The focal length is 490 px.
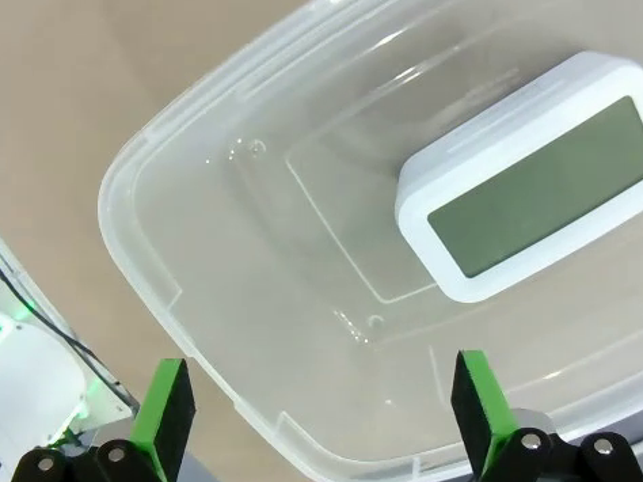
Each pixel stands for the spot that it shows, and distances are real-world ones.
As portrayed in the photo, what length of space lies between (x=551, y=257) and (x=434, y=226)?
59 millimetres

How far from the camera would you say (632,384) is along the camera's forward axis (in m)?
0.191

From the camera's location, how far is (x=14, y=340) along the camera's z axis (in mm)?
536

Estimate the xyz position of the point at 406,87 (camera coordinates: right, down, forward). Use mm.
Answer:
(43, -77, 240)

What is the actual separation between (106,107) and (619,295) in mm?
330

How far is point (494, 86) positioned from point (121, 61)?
20.5 cm

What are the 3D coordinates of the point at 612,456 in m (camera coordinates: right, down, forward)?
(0.062, 0.046, 0.086)

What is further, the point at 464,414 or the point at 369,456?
the point at 369,456

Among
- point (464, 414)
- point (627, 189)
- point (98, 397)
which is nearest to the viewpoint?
point (464, 414)

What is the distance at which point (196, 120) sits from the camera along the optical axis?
16.1 centimetres

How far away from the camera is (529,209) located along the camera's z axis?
0.208 metres

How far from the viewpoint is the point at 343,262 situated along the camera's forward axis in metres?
0.292

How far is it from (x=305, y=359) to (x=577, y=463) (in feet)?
0.604

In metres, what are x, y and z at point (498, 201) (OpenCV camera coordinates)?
(0.078, -0.017, 0.208)

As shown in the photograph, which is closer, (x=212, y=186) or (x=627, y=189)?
(x=627, y=189)

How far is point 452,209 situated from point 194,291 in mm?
119

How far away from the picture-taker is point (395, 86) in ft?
0.789

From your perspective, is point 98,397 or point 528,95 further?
point 98,397

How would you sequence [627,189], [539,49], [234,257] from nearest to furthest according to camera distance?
[627,189] < [539,49] < [234,257]

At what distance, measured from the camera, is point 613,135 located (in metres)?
0.185

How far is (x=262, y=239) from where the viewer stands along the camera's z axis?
29.4 cm

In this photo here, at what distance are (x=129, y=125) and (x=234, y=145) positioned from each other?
0.221 feet

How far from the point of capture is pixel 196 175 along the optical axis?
283 mm
